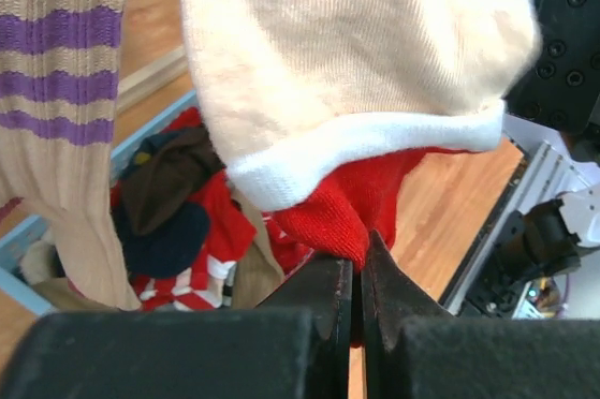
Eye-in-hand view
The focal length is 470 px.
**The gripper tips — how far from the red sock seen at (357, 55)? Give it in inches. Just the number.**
2.6

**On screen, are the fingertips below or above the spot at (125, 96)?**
below

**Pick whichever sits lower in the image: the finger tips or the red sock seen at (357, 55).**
the finger tips

